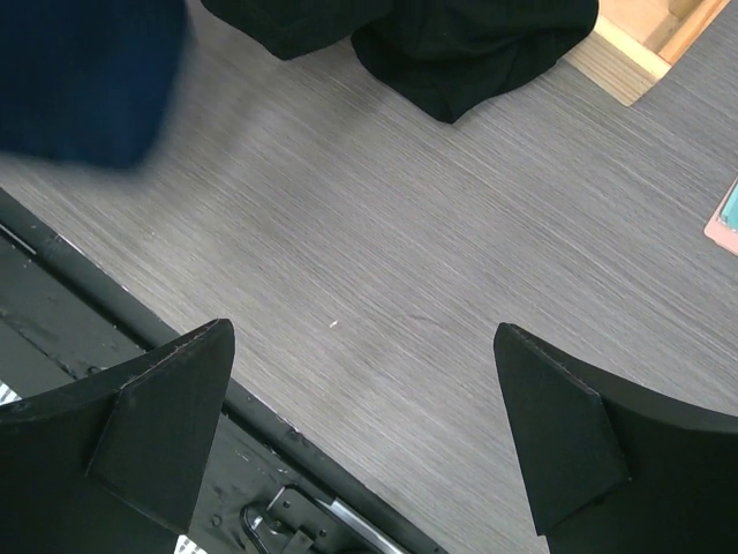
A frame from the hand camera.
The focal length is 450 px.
> Looking at this photo, what's the depth of point (512, 90)?
~42.6 cm
> Please give distance of point (602, 375) from point (512, 90).
~39.4 cm
> I want to know how far point (677, 24) is from the camera.
~41.6 cm
